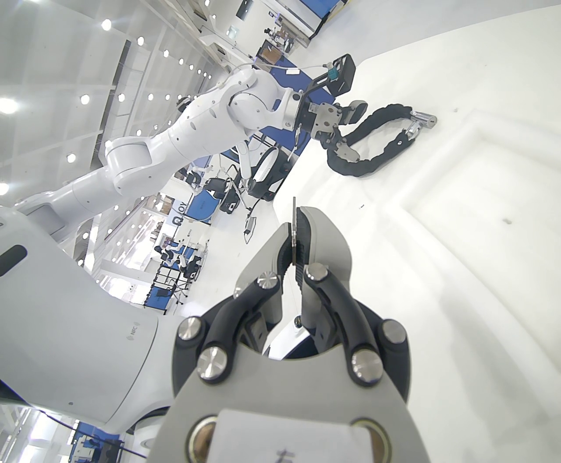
1. Which sits closer to the camera, point (450, 219) or point (374, 273), in this frame?
Point (450, 219).
2. How far away from the viewer does point (438, 249) sit?
About 253 mm.
3. I'm trying to tell which is farther from the camera, point (410, 242) or point (232, 352).
Point (410, 242).
